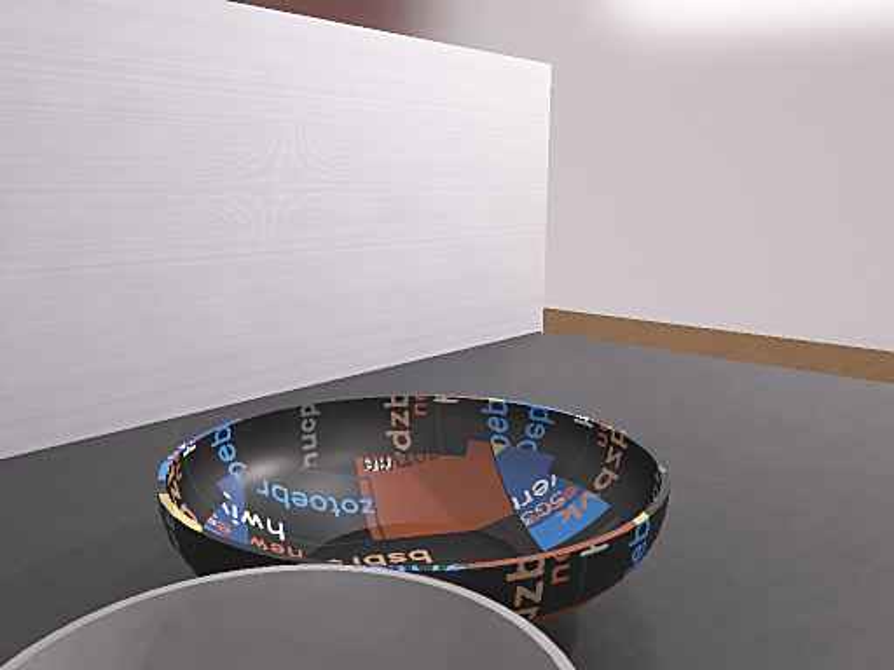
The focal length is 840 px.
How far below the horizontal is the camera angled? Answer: 11°
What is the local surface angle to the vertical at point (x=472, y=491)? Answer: 61°
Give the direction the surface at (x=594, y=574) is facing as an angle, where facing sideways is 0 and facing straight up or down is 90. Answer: 15°
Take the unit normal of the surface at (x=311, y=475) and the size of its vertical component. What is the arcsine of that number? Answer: 51°
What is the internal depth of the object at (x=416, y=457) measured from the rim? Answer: 6 cm
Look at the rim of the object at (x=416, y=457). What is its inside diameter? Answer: 24 cm
